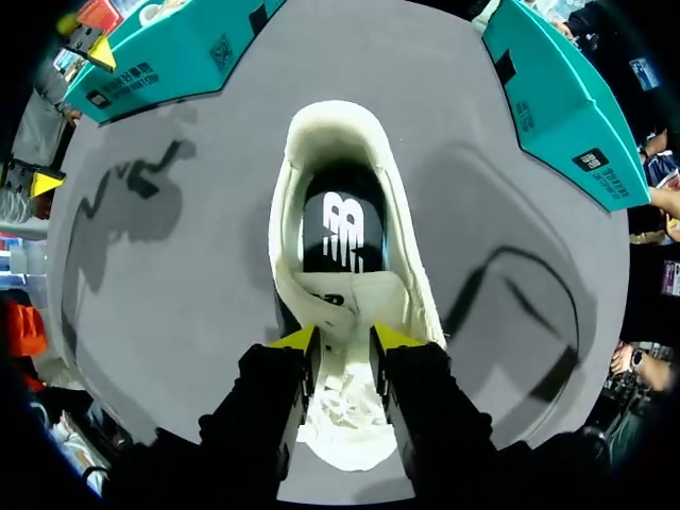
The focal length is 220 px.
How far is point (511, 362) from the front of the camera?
0.192 m

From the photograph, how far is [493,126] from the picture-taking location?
0.704ft

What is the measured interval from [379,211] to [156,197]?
25.2 cm

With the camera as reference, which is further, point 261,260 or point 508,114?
point 508,114

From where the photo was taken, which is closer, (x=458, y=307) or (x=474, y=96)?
(x=458, y=307)

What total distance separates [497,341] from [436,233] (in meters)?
0.148

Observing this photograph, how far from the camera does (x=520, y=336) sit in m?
0.195

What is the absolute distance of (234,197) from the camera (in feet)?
0.644

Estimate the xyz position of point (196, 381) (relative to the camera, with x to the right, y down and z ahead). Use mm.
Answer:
(-170, 157, 179)

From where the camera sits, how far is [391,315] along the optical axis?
0.110m

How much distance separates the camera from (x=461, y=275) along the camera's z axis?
0.649 ft

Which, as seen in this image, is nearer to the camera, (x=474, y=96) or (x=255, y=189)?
(x=255, y=189)

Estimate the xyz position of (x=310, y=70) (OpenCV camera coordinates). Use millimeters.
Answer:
(-42, -210, 211)

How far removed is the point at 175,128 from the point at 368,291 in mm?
301

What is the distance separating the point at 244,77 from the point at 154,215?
0.204 m

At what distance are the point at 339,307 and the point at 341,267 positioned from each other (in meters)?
0.044

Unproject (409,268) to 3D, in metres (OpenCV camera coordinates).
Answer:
(0.032, 0.012, 0.109)

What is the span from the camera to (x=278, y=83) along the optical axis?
0.208 meters

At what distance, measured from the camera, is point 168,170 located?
0.195m

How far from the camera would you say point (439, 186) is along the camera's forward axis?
8.04 inches

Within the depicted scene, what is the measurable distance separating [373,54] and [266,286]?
308mm
